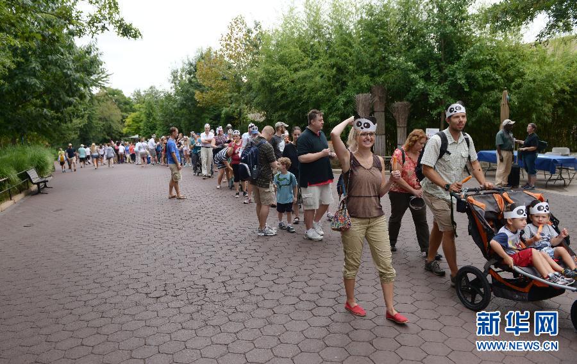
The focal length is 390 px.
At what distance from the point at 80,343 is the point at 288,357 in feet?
6.50

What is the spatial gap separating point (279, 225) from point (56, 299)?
3927mm

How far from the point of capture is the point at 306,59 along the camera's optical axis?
57.2 feet

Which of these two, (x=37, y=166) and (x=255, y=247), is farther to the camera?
(x=37, y=166)

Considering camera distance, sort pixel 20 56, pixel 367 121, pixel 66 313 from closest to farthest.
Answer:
1. pixel 367 121
2. pixel 66 313
3. pixel 20 56

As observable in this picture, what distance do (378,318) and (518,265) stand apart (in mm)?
1404

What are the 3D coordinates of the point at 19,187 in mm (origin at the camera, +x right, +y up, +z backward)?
(-9667, -196, -14148)

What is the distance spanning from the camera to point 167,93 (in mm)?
48219

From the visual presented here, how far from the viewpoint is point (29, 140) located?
2794 cm

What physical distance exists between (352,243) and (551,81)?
13.9m

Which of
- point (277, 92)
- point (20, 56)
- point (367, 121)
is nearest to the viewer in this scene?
point (367, 121)

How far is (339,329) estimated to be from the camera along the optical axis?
12.3ft

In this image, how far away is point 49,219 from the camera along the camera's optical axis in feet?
32.0

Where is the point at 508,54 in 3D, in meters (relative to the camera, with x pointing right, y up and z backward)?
(8.02, 4.63, -14.33)

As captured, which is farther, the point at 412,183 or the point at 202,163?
the point at 202,163

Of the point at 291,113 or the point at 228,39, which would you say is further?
the point at 228,39

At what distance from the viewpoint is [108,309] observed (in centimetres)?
437

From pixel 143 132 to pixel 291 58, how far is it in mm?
61423

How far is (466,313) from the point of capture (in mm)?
3957

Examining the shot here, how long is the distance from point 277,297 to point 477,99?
13026mm

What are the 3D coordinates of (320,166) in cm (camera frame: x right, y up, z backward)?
(50, 25, -625)

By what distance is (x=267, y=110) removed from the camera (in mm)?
21406

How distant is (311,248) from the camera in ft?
20.4
